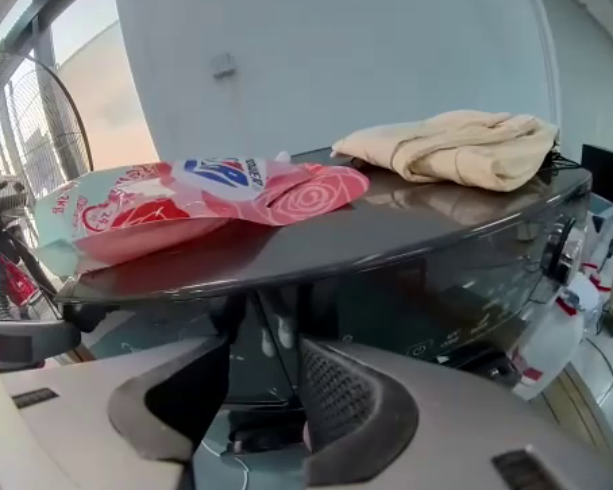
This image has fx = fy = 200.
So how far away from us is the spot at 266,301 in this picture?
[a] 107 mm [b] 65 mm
a
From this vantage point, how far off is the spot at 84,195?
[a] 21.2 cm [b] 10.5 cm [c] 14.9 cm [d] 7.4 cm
b
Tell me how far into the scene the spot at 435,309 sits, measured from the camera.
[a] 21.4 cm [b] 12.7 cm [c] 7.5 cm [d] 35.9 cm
b
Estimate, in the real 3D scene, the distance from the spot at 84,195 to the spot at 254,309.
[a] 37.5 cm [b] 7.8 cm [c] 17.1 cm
c
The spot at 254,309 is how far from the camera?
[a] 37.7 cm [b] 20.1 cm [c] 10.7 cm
c
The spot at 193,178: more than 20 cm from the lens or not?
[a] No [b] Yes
a
